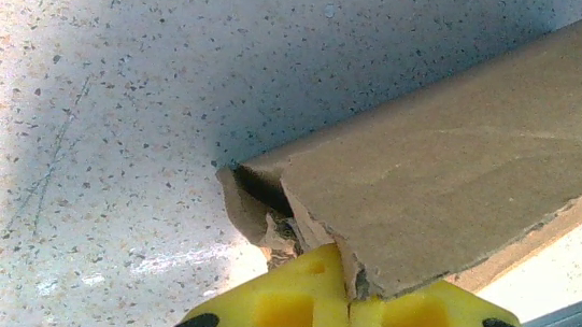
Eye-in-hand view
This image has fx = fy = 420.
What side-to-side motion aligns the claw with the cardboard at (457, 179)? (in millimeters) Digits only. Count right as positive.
+23
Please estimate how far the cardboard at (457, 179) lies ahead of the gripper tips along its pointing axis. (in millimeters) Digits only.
9
